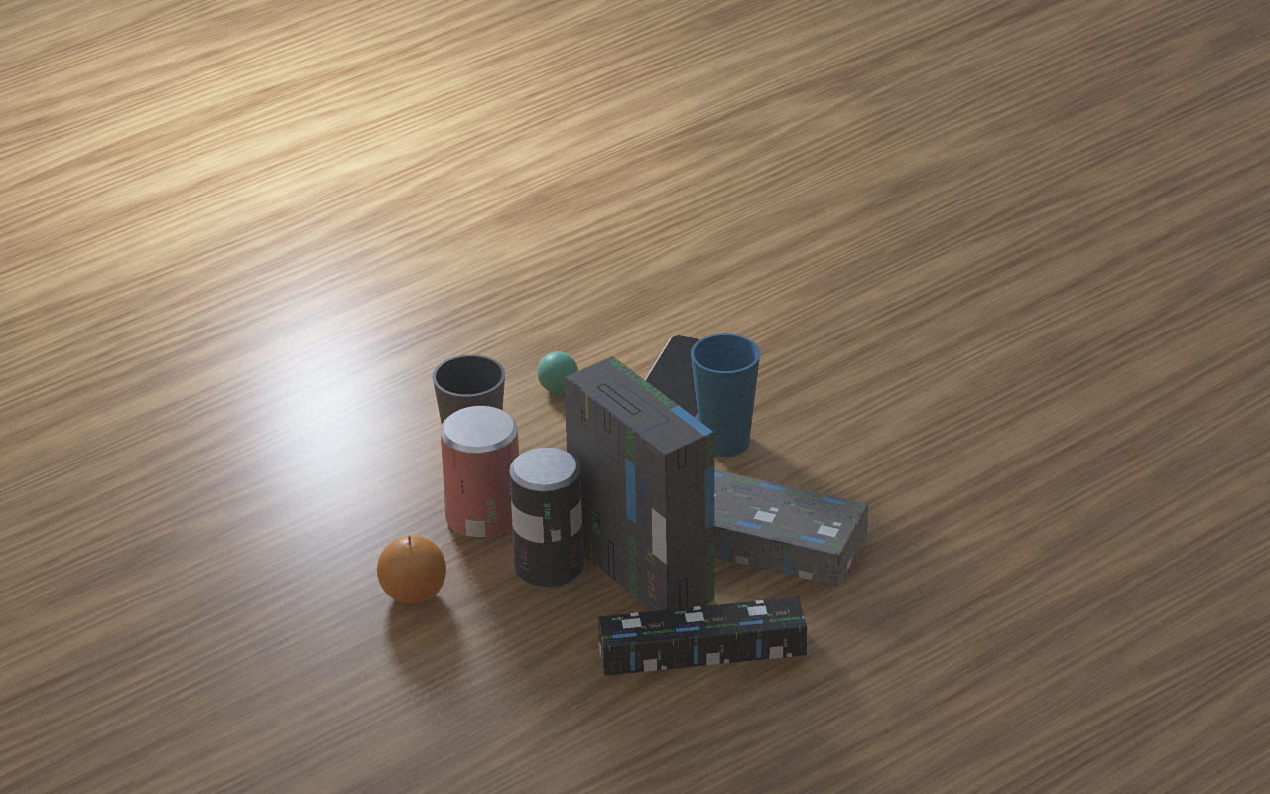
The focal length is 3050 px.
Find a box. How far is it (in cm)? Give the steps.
Position in the image: (643, 486)
Endpoints: (637, 375), (646, 606)
Span in pixels = sqrt((646 - 637)^2 + (606 - 375)^2) = 231 px
True span ≈ 21.9 cm
Depth = focal length * true span / span in pixels = 3050 * 21.9 / 231 = 289.2 cm
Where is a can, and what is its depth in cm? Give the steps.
Position in the image: (478, 469)
Endpoints: (479, 406), (479, 538)
Span in pixels = 538 - 406 = 132 px
True span ≈ 12.7 cm
Depth = focal length * true span / span in pixels = 3050 * 12.7 / 132 = 293.4 cm
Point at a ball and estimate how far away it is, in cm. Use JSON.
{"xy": [556, 370], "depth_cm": 310.5}
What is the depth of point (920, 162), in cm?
349.5
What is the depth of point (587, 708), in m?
2.73
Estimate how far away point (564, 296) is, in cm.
328.1
